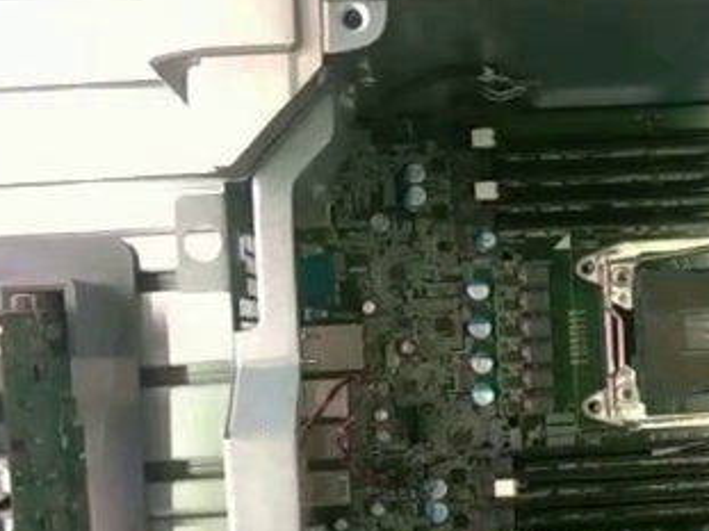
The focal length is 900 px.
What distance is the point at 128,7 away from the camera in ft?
1.299

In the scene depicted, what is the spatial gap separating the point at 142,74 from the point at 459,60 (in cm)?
16.1

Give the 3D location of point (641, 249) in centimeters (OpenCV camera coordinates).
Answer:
(11.5, -0.6, 35.4)

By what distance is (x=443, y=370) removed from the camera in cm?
35.6

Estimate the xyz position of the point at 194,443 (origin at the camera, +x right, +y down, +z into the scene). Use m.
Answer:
(-0.066, 0.075, 0.377)

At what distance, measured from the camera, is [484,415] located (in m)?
0.353

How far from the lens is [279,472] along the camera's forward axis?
20.7 cm

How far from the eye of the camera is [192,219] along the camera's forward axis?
0.230m

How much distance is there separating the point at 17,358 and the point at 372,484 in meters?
0.138

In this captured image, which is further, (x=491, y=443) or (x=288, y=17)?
(x=491, y=443)

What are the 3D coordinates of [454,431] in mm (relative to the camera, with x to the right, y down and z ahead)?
(40, 67, 353)

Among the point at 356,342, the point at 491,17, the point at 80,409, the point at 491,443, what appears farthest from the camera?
the point at 80,409

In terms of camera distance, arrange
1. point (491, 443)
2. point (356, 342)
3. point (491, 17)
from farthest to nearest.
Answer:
1. point (491, 443)
2. point (356, 342)
3. point (491, 17)

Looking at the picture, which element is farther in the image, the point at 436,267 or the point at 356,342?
the point at 436,267

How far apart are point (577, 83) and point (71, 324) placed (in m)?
0.205

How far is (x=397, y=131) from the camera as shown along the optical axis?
0.363 meters

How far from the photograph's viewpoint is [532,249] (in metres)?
0.358

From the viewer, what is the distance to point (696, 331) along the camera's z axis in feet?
1.145

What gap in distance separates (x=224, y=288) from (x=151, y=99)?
0.186 m

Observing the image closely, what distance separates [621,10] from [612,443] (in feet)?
0.582

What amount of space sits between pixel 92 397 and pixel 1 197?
92 mm

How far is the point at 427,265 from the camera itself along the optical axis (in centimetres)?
36.0

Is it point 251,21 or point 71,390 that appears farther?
point 71,390
